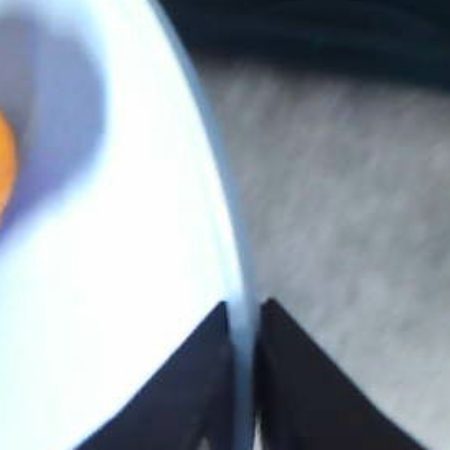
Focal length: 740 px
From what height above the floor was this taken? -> 7.8 inches.
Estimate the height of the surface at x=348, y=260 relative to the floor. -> 0.0 inches.
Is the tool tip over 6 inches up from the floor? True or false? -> False.
